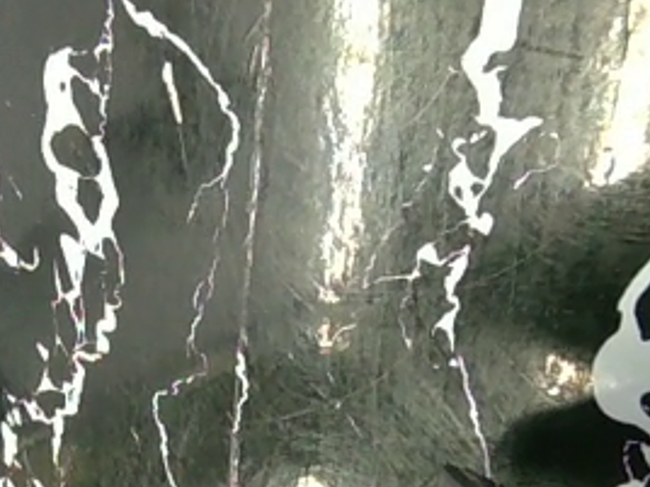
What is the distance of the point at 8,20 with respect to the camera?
0.210 metres

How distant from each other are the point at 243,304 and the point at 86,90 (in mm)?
57

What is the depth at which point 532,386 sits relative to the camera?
0.148 meters

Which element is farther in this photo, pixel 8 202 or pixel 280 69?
pixel 8 202

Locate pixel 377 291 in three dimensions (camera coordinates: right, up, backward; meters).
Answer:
(0.008, -0.008, -0.162)

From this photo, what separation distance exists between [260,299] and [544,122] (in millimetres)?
65

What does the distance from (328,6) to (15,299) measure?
124mm

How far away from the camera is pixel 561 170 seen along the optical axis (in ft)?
0.450

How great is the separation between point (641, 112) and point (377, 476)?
7.8cm

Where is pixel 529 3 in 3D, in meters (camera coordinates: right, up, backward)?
(0.026, 0.031, -0.135)

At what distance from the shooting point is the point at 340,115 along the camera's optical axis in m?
0.159

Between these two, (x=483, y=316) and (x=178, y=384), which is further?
(x=178, y=384)

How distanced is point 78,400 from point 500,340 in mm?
122

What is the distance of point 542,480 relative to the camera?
150mm

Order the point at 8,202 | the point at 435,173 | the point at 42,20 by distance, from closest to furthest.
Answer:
the point at 435,173, the point at 42,20, the point at 8,202

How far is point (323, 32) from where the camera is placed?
157mm

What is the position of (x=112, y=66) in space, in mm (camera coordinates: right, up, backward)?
(-43, 35, -191)

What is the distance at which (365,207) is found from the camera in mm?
160

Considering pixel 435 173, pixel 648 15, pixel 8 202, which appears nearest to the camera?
pixel 648 15

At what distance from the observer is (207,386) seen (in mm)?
196

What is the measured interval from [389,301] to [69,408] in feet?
0.356

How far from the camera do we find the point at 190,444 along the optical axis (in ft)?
0.672

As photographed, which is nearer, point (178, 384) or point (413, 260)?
point (413, 260)
